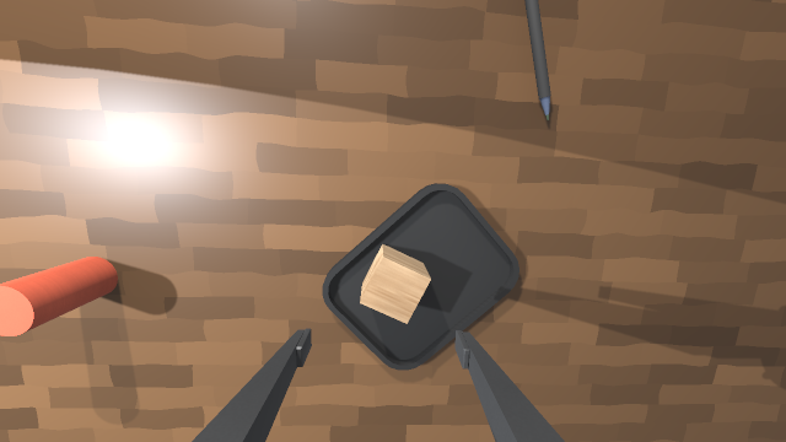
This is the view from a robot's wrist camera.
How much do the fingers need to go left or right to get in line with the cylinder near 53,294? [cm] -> 20.7 to the left
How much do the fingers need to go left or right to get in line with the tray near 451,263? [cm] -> 5.3 to the right
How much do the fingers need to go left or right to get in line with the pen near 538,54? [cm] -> 11.0 to the right
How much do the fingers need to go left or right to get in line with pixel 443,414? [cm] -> 5.2 to the right
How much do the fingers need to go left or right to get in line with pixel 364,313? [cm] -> 1.8 to the left
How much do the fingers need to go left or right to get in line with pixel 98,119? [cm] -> 20.4 to the left
